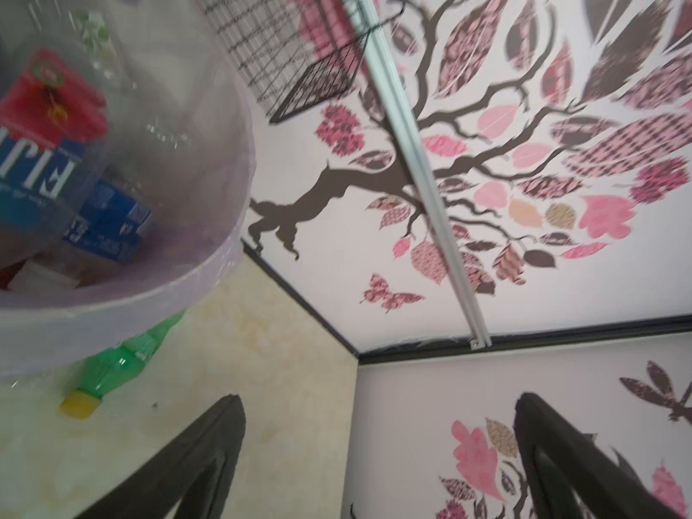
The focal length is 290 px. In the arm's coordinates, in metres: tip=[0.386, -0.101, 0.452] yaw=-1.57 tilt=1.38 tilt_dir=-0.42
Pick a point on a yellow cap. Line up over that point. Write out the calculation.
Yellow cap: pixel (79, 404)
Going straight down, the gripper lands: left of the image
Error right in the image ≈ 0.087 m
Error up in the image ≈ 0.049 m
Image right, in the arm's axes = (cos(yaw), sin(yaw)) = (cos(-1.57), sin(-1.57)) = (0.001, -1.000)
Image up, in the arm's axes = (-sin(yaw), cos(yaw)) = (1.000, 0.001)
Move = error right × image right + error up × image up = 0.087 × (0.001, -1.000) + 0.049 × (1.000, 0.001) = (0.049, -0.087) m
New position = tip + move = (0.386, -0.101) + (0.049, -0.087) = (0.435, -0.188) m
Length of the move = √(0.049² + (-0.087)²) = 0.100 m
Lined up before moving (within 0.02 m)? 0.100 ≥ 0.02, so no
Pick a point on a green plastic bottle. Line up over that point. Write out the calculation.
Green plastic bottle: pixel (117, 364)
Going straight down, the gripper lands: left of the image
Error right in the image ≈ 0.097 m
Error up in the image ≈ 0.090 m
Image right, in the arm's axes = (cos(yaw), sin(yaw)) = (cos(-1.57), sin(-1.57)) = (0.001, -1.000)
Image up, in the arm's axes = (-sin(yaw), cos(yaw)) = (1.000, 0.001)
Move = error right × image right + error up × image up = 0.097 × (0.001, -1.000) + 0.090 × (1.000, 0.001) = (0.090, -0.097) m
New position = tip + move = (0.386, -0.101) + (0.090, -0.097) = (0.476, -0.198) m
Length of the move = √(0.090² + (-0.097)²) = 0.132 m
Lined up before moving (within 0.02 m)? 0.132 ≥ 0.02, so no
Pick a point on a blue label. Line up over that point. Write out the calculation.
Blue label: pixel (108, 225)
Going straight down, the gripper lands: left of the image
Error right in the image ≈ -0.032 m (measured parallel to the ground, though from here the point appears right of the landing spot)
Error up in the image ≈ 0.124 m
Image right, in the arm's axes = (cos(yaw), sin(yaw)) = (cos(-1.57), sin(-1.57)) = (0.001, -1.000)
Image up, in the arm's axes = (-sin(yaw), cos(yaw)) = (1.000, 0.001)
Move = error right × image right + error up × image up = -0.032 × (0.001, -1.000) + 0.124 × (1.000, 0.001) = (0.124, 0.032) m
New position = tip + move = (0.386, -0.101) + (0.124, 0.032) = (0.510, -0.069) m
Length of the move = √(0.124² + 0.032²) = 0.128 m
Lined up before moving (within 0.02 m)? 0.128 ≥ 0.02, so no
